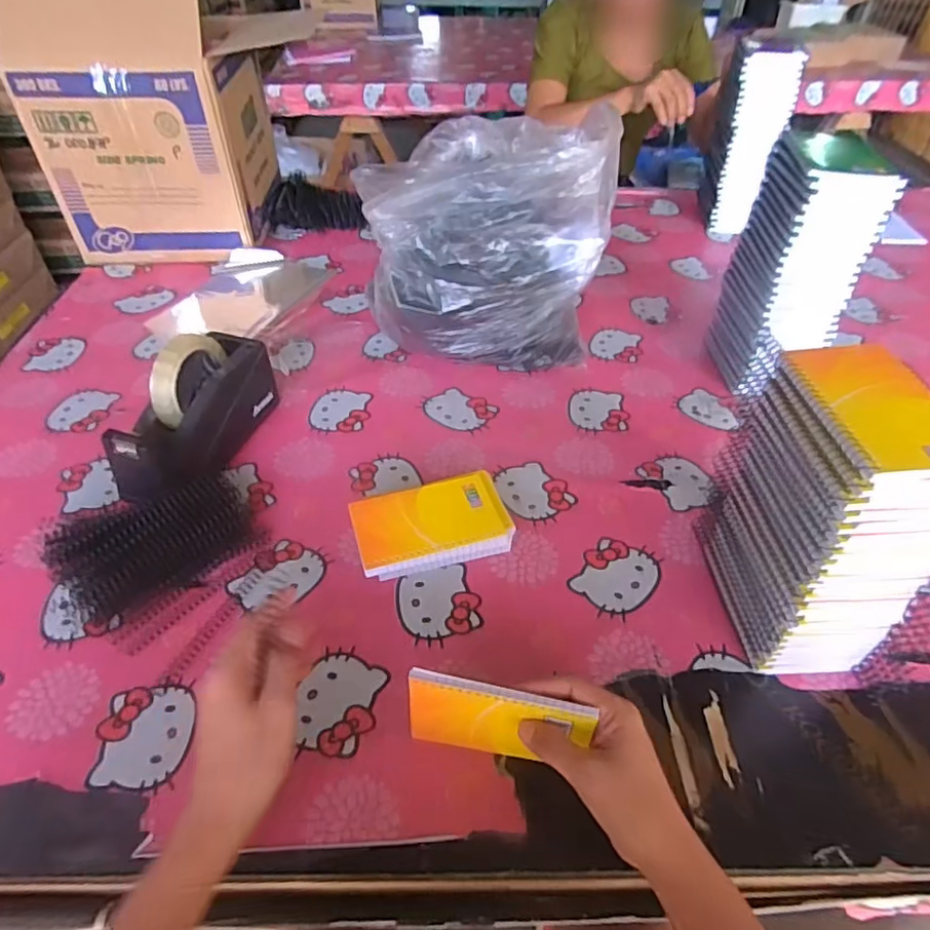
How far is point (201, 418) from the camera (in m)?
0.608
